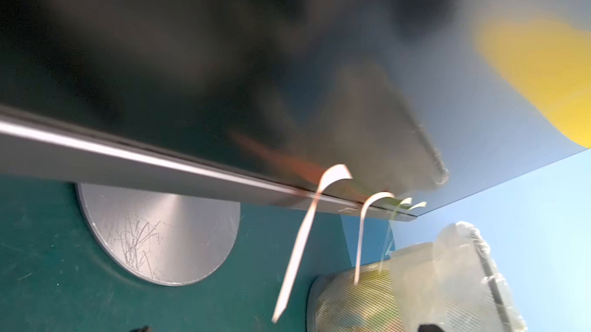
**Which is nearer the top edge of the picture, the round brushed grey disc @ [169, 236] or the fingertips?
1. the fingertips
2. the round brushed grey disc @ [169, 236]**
2. the round brushed grey disc @ [169, 236]

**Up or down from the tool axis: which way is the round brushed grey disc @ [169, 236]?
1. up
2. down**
2. down

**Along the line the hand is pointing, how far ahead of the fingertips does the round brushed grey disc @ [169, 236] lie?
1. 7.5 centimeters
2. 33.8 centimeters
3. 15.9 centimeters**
3. 15.9 centimeters

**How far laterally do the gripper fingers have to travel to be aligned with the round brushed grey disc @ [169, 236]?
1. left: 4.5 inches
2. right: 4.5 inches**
1. left: 4.5 inches

